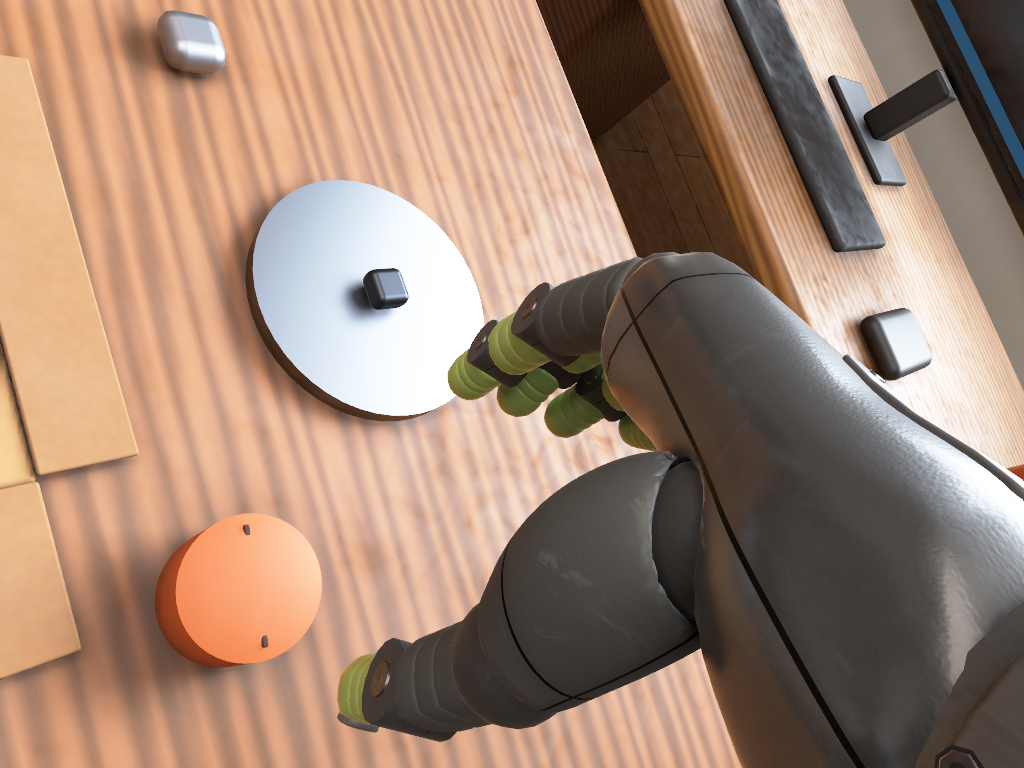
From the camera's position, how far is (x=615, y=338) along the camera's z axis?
13.0cm

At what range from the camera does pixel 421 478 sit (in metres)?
0.449

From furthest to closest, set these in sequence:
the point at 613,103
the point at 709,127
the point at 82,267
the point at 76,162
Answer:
the point at 613,103 > the point at 709,127 > the point at 76,162 > the point at 82,267

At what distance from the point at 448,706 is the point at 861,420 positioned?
8.5 cm

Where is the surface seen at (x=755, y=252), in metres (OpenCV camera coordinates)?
(0.303, -0.164, 0.913)

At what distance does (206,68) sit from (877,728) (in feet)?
1.580

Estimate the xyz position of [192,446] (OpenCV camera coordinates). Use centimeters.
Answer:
(-16.2, 3.2, 37.1)

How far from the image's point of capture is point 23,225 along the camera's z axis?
1.145ft

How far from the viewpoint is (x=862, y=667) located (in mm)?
69

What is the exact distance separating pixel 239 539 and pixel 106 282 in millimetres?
152

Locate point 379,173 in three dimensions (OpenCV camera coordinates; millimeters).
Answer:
(-92, -146, 510)

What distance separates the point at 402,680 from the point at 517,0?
0.689 m

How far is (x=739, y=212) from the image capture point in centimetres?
92.0

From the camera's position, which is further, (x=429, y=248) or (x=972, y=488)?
(x=429, y=248)

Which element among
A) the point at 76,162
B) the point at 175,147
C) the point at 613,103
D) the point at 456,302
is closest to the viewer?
the point at 76,162

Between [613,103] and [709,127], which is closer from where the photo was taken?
[709,127]

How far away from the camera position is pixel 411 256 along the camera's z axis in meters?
0.487

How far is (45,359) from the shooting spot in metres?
0.336

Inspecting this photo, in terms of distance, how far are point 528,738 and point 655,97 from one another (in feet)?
7.718

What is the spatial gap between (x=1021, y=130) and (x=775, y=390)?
1248 mm

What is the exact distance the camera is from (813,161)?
3.324ft

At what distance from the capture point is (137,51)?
0.426 m

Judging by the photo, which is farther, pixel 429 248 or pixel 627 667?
pixel 429 248
